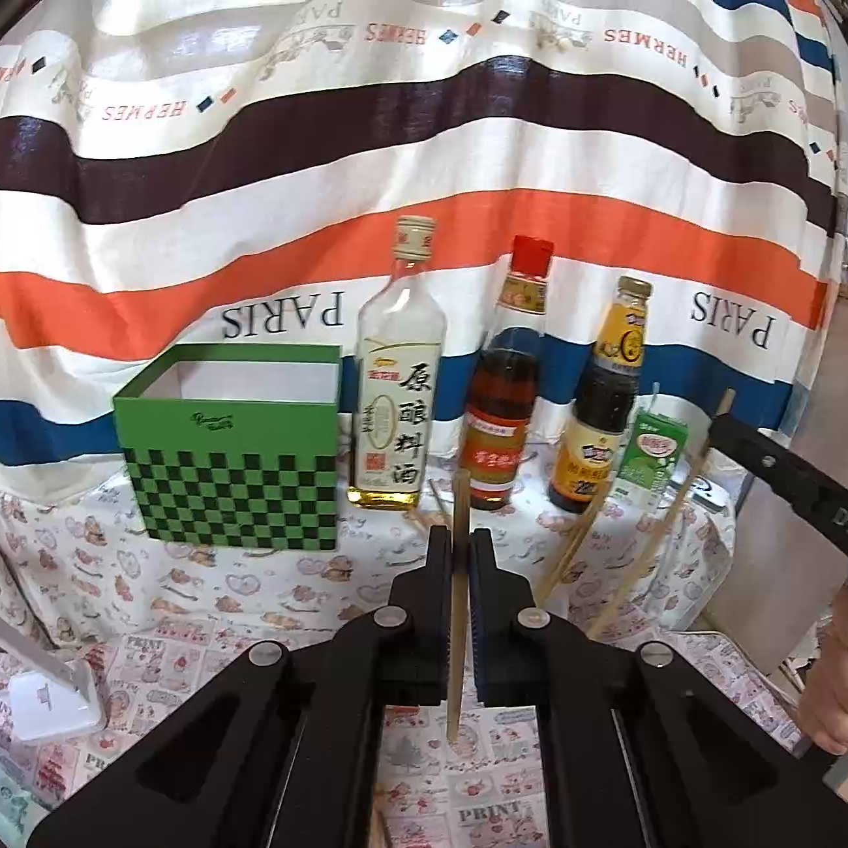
| nearer the camera, the red-capped bottle or the green checkered box | the green checkered box |
| width of the red-capped bottle | 5.6 centimeters |
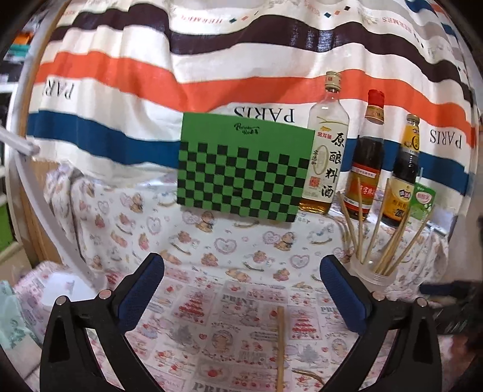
| nearer the camera, the striped cloth or the yellow label at (400,195) | the striped cloth |
| width of the green checkered board | 17.3 centimeters |
